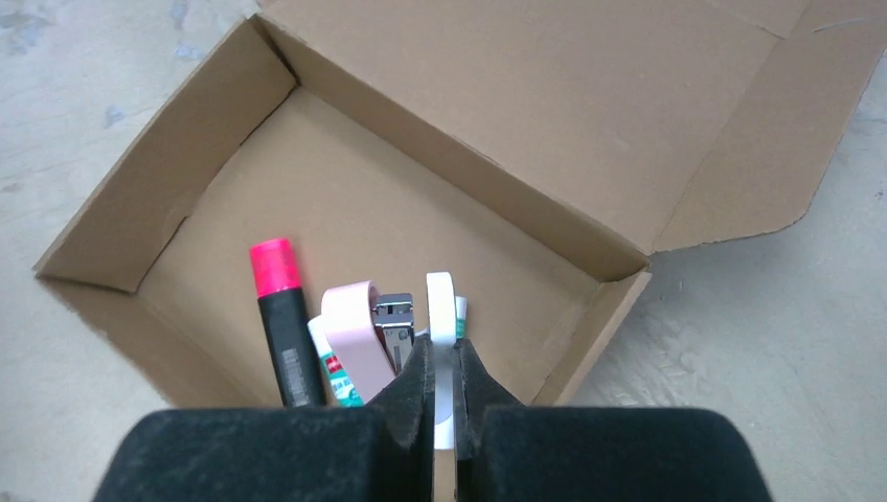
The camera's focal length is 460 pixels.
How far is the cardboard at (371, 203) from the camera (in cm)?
21.5
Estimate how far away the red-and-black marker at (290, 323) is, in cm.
26.6
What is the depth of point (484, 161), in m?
0.233
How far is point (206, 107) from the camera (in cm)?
26.8
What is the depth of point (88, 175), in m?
0.317
